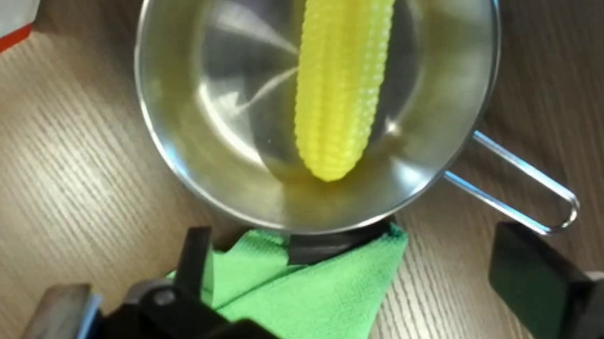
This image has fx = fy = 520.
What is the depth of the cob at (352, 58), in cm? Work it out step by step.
Physical size ≈ 3.2 cm
Edge pixels: (299, 51), (386, 63)
Size in the image = √((386 − 299)² + (63 − 51)²) = 88 px
Depth = focal length × physical size / size in the image = 520 × 3.2 / 88 = 18.9 cm
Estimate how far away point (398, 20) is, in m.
0.21
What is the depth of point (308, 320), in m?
0.26
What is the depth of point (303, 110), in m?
0.20
